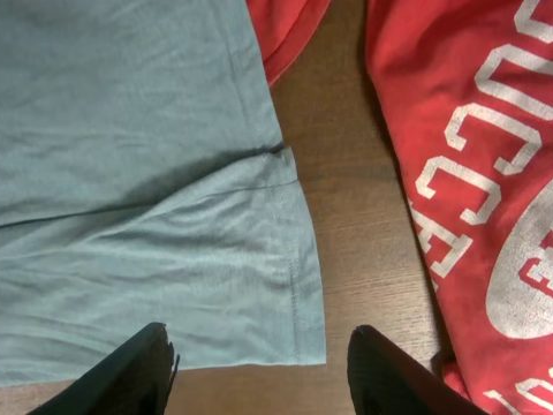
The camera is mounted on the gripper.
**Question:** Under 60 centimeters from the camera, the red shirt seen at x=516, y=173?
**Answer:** Yes.

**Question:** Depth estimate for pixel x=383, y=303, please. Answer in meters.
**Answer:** Depth: 0.276 meters.

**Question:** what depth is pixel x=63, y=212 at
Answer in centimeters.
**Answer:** Roughly 25.9 centimeters from the viewpoint.

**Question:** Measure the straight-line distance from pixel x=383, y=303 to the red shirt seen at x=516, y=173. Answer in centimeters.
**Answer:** Around 12.1 centimeters.

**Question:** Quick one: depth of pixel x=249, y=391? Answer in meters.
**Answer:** 0.287 meters, roughly.

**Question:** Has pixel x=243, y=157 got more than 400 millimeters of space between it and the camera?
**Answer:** No.

